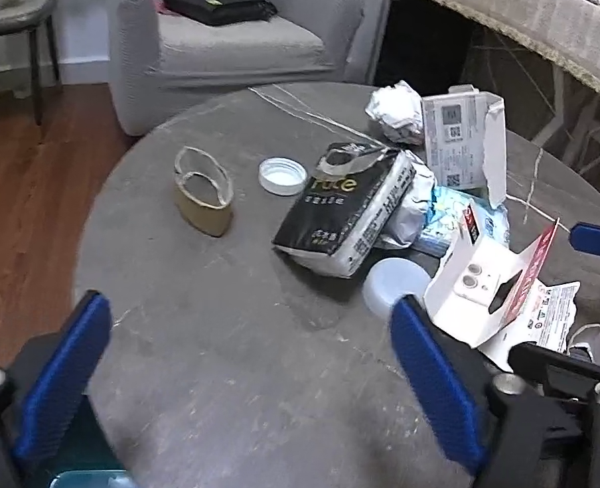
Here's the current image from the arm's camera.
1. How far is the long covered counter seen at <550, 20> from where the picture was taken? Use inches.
30.0 inches
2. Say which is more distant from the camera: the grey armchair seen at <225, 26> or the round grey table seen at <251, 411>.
the grey armchair
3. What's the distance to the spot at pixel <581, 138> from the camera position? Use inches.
39.5 inches
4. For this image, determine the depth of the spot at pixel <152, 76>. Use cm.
89.7 centimetres
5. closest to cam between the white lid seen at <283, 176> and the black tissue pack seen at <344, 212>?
the black tissue pack
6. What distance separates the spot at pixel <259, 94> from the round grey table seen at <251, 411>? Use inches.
11.9 inches
